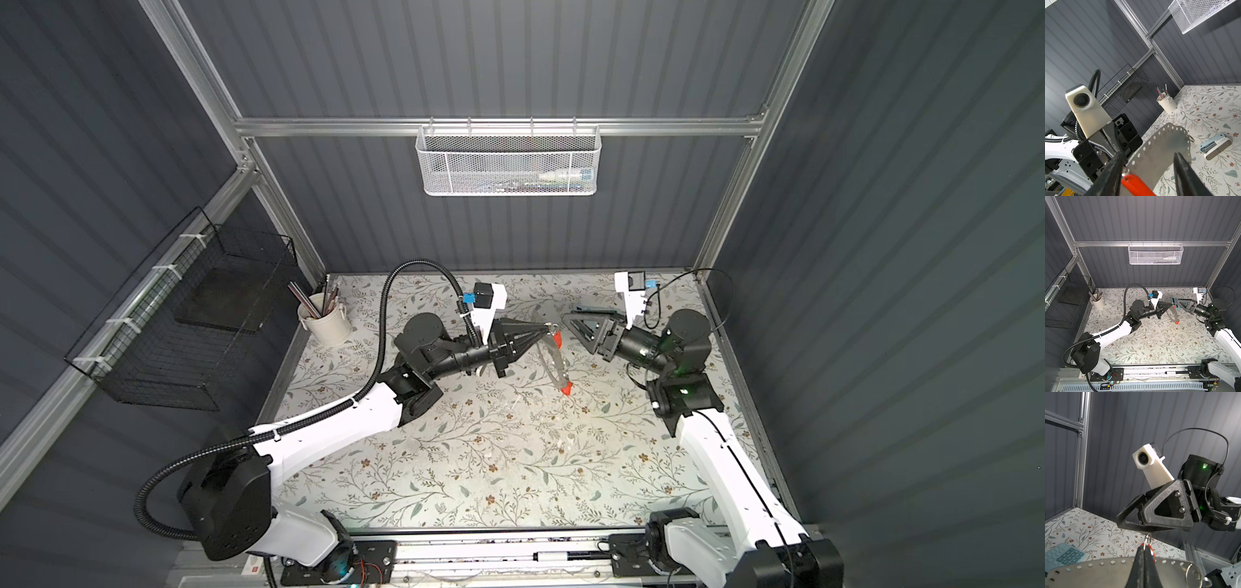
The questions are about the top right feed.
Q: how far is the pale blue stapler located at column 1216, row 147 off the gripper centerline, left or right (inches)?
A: 9.4 inches right
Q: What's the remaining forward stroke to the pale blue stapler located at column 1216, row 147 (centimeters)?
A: 19.9 centimeters
